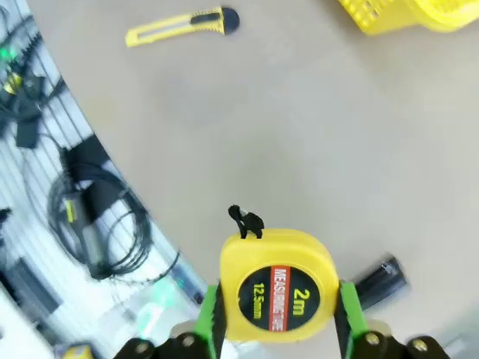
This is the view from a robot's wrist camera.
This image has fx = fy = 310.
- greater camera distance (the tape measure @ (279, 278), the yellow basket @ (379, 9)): The yellow basket
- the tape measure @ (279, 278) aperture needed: 0.05 m
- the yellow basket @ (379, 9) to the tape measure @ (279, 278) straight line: 0.26 m
